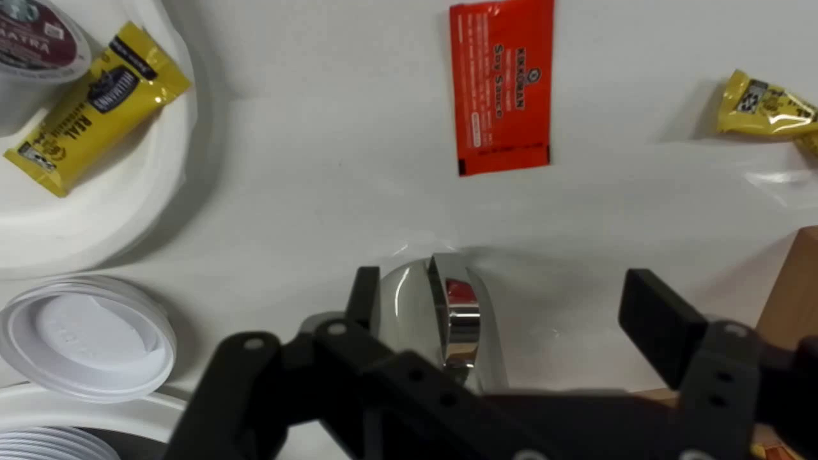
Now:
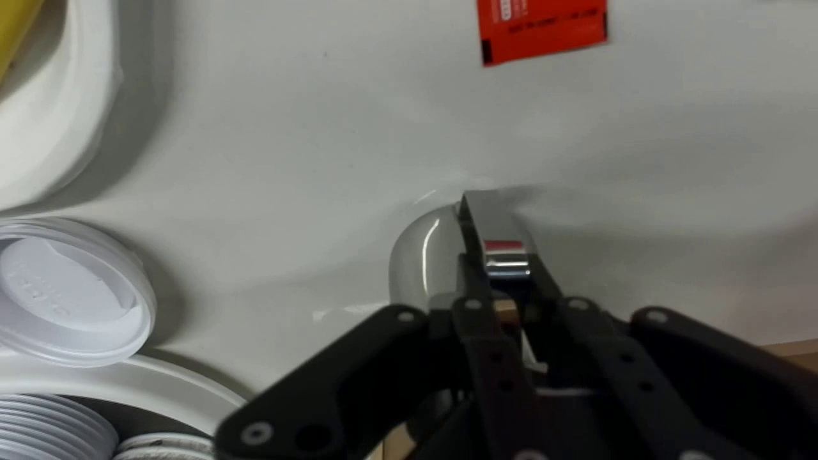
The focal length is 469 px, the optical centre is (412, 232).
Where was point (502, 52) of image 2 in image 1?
[473, 167]
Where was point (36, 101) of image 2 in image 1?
[105, 189]
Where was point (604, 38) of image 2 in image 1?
[547, 162]
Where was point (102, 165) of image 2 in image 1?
[147, 236]
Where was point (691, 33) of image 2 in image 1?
[608, 161]
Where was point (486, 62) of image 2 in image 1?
[461, 174]
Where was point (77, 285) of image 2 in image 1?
[108, 331]
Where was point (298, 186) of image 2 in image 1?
[308, 256]
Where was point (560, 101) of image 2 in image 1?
[515, 202]
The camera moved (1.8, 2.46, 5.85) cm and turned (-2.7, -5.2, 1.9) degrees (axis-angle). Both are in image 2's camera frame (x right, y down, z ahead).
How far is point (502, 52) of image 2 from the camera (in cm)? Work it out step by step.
Same point in image 1: (473, 167)
Lens distortion: small
Without the rotation = (473, 167) rotated by (2.7, 5.2, -1.9) degrees = (515, 140)
Shift in y = 140 - 52 = 88 px
Pixels from centre = 140 - 232 = -92 px
Depth = (focal length * move down - pixels from centre * move ahead) / shift = (469 * 2.46 - (-92) * 5.85) / 88 = (1153.74 - (-538.2)) / 88 = 1691.94 / 88 = 19.2 cm
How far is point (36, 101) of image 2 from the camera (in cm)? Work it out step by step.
Same point in image 1: (105, 189)
Lens distortion: small
Without the rotation = (105, 189) rotated by (2.7, 5.2, -1.9) degrees = (160, 179)
Shift in x = 160 - 36 = 124 px
Pixels from centre = 160 - 412 = -252 px
Depth = (focal length * move right - pixels from centre * move ahead) / shift = (469 * 1.8 - (-252) * 5.85) / 124 = (844.2 - (-1474.2)) / 124 = 2318.4 / 124 = 18.7 cm
